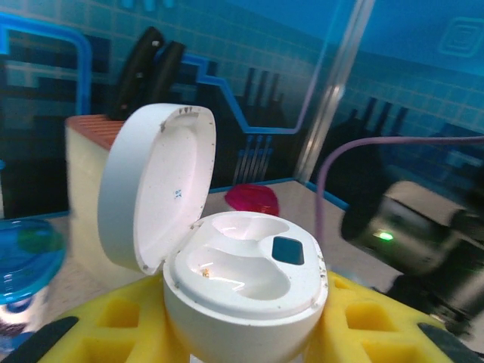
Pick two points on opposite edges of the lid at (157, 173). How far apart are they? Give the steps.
Physical size ≈ 3.8 cm
Endpoints: (130, 268), (178, 104)
Size in the image = √((178 - 130)² + (268 - 104)²) = 171 px
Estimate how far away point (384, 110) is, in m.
0.783
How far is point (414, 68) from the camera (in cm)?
72.0
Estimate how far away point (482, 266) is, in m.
0.208
